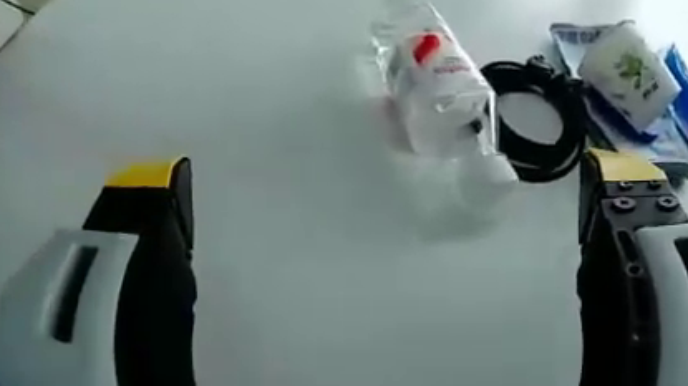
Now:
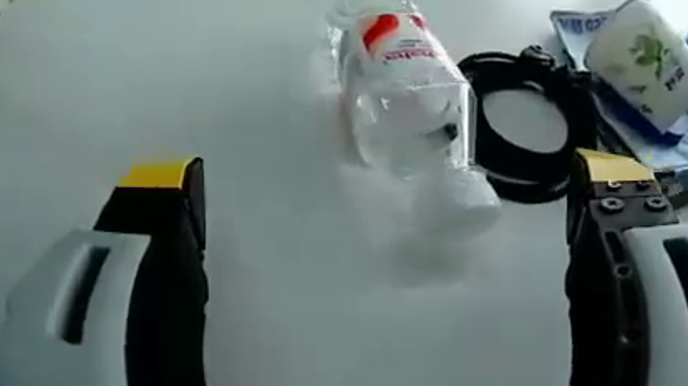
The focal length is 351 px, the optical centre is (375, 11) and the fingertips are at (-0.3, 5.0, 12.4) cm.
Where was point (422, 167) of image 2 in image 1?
[461, 153]
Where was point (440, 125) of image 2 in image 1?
[468, 120]
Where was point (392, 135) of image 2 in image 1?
[436, 129]
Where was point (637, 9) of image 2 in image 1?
[624, 32]
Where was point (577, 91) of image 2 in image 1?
[572, 95]
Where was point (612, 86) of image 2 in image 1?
[600, 92]
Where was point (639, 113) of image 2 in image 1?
[620, 115]
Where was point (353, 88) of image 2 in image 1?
[407, 94]
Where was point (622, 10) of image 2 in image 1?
[612, 31]
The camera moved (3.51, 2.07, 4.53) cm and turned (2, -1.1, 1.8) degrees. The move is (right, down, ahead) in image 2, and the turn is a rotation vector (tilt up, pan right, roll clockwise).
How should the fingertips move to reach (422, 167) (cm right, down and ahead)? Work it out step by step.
Same point in image 1: (461, 153)
Lens distortion: too large to triangulate
Depth by eye ≈ 14.9 cm
Right of the camera ≈ 2.2 cm
Down from the camera ≈ 7.1 cm
From the fingertips = (right, down, depth) - fingertips = (2.2, 7.1, 14.9) - (-0.3, 5.0, 12.4) = (2.5, 2.1, 2.5) cm
Is that point where the fingertips would close? no
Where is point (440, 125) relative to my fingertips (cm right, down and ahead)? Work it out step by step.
Same point in image 1: (468, 120)
Lens distortion: too large to triangulate
Depth by eye ≈ 14.9 cm
Right of the camera ≈ 2.9 cm
Down from the camera ≈ 5.1 cm
From the fingertips = (right, down, depth) - fingertips = (2.9, 5.1, 14.9) - (-0.3, 5.0, 12.4) = (3.2, 0.1, 2.5) cm
Is that point where the fingertips would close? no
